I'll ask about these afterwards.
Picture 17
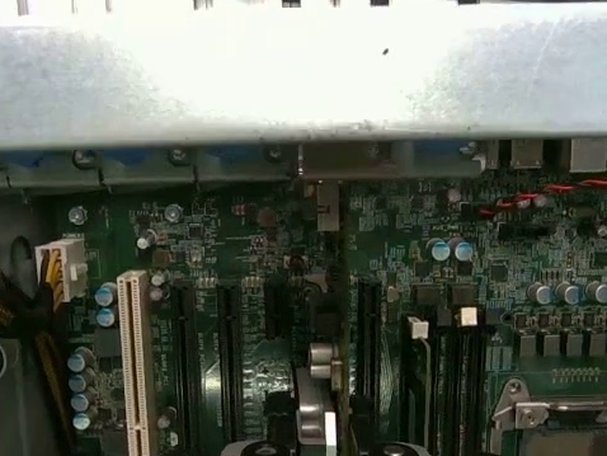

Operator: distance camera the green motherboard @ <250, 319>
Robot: ~22.0 centimetres.
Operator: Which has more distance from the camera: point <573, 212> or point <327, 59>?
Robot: Point <573, 212>.
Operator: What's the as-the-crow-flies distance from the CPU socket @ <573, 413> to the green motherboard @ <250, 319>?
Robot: ~15.3 centimetres.
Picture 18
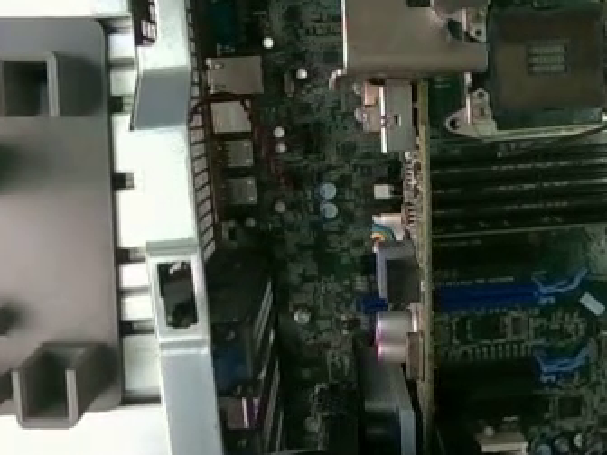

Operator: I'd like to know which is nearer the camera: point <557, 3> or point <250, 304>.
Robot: Point <250, 304>.
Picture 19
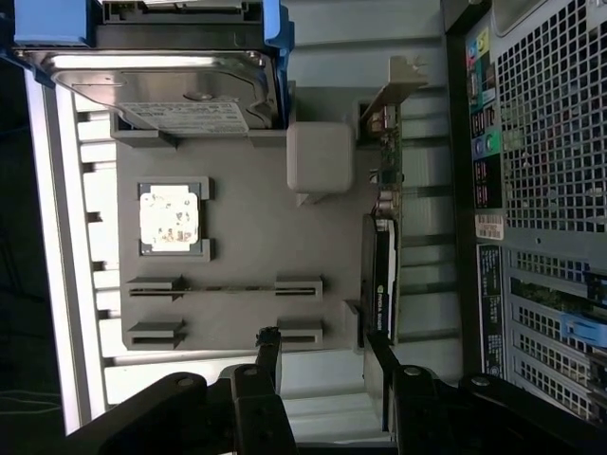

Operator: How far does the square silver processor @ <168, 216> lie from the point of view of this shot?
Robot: ~27.8 centimetres.
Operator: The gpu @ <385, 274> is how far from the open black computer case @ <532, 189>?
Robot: ~10.1 centimetres.
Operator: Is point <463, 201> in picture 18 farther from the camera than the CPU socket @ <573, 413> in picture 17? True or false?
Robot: True.
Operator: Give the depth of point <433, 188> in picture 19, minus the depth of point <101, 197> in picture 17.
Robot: 8.9 centimetres.
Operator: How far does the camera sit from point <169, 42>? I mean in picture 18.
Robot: ~21.5 centimetres.
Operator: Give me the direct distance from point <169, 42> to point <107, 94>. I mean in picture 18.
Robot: ~16.6 centimetres.
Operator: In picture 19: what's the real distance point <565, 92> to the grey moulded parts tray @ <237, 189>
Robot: ~21.6 centimetres.
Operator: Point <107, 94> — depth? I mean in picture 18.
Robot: ~36.9 centimetres.
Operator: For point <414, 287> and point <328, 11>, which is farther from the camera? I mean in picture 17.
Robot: Point <414, 287>.
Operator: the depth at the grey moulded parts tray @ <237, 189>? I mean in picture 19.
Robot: ~29.4 centimetres.
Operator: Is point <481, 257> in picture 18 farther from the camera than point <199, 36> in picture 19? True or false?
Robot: True.
